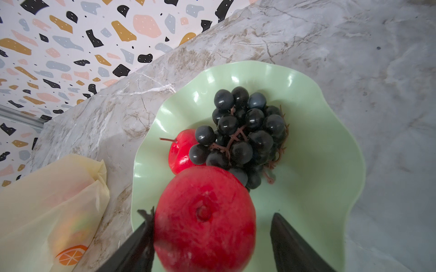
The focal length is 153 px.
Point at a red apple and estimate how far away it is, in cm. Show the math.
Location: (200, 189)
Edges: (155, 218), (255, 218)
Apparent size = 255 − 155 = 100 px
Physical size ≈ 5.3 cm
Distance = focal length × physical size / apparent size = 153 × 5.3 / 100 = 8.1 cm
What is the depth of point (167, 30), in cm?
37.5
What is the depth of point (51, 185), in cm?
25.1
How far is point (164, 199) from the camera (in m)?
0.082
